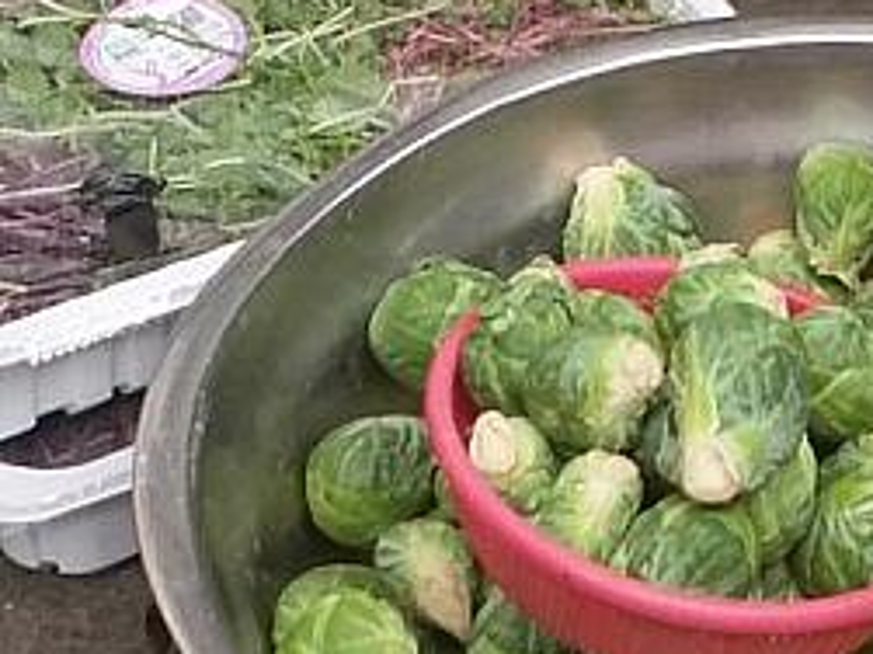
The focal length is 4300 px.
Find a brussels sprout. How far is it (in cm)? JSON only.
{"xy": [735, 401], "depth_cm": 107.8}
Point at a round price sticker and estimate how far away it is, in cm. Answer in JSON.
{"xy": [165, 46], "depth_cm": 130.9}
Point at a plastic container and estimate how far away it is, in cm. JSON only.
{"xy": [669, 610], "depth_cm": 106.4}
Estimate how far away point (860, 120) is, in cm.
122.9
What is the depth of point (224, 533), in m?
1.121
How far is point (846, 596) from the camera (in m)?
1.085
